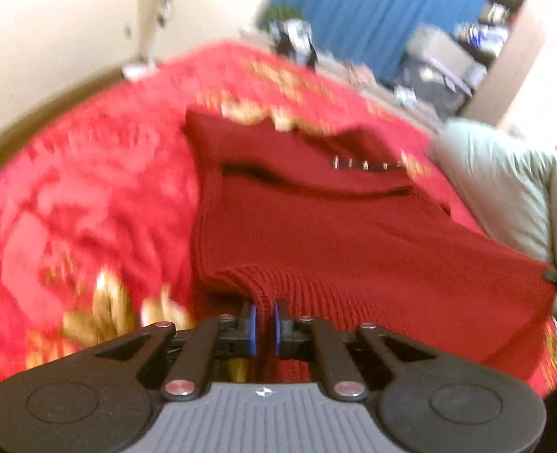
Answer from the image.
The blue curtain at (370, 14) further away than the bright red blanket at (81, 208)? yes
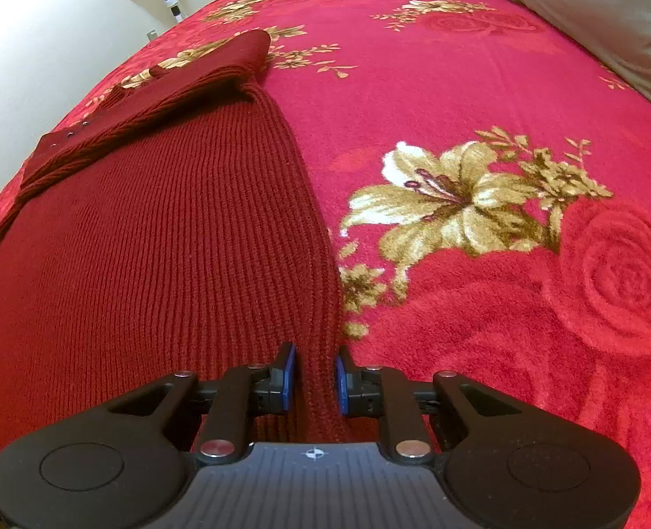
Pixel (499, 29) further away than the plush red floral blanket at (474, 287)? yes
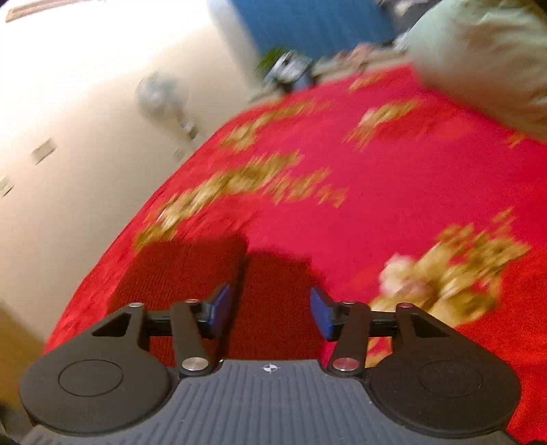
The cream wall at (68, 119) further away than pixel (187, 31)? no
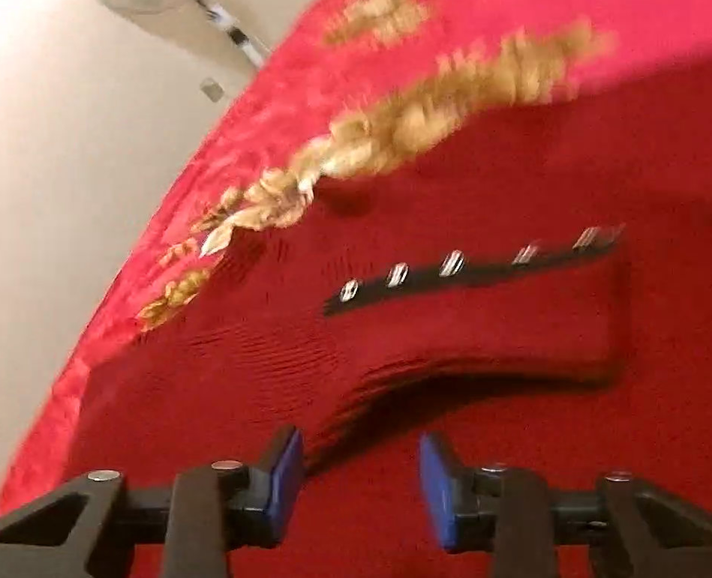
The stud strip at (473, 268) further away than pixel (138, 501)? yes
